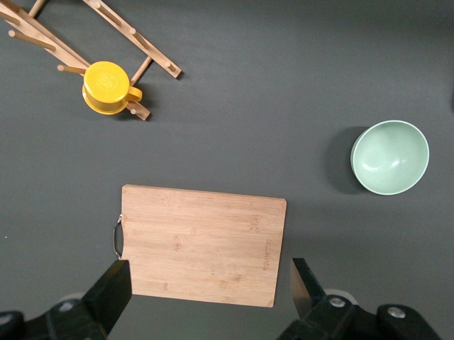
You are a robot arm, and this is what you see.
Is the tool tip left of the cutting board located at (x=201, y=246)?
No

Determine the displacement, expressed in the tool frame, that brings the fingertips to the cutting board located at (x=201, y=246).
4.8 centimetres left, 12.4 centimetres down, 39.4 centimetres forward

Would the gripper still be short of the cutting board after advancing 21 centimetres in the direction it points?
Yes

